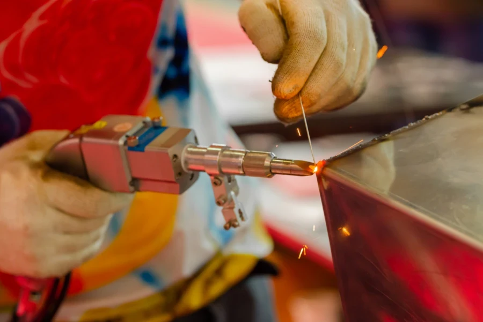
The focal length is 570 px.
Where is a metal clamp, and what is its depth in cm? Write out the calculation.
Position in the image: (228, 200)
Opposite edges: (220, 175), (237, 227)
Apparent size = √((237 - 220)² + (227 - 175)²) = 55 px
Physical size ≈ 5.7 cm
Depth = focal length · physical size / apparent size = 570 · 5.7 / 55 = 59.1 cm
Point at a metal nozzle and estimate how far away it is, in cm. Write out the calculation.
Position in the image: (241, 162)
Opposite edges: (183, 156), (314, 169)
Apparent size = √((314 - 183)² + (169 - 156)²) = 132 px
Physical size ≈ 12.9 cm
Depth = focal length · physical size / apparent size = 570 · 12.9 / 132 = 55.7 cm
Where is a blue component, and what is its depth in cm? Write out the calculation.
Position in the image: (147, 138)
Opposite edges: (127, 150), (163, 126)
Apparent size = √((163 - 127)² + (150 - 126)²) = 43 px
Physical size ≈ 4.6 cm
Depth = focal length · physical size / apparent size = 570 · 4.6 / 43 = 61.0 cm
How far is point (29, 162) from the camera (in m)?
0.69
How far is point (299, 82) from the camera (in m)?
0.58
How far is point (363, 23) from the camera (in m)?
0.66
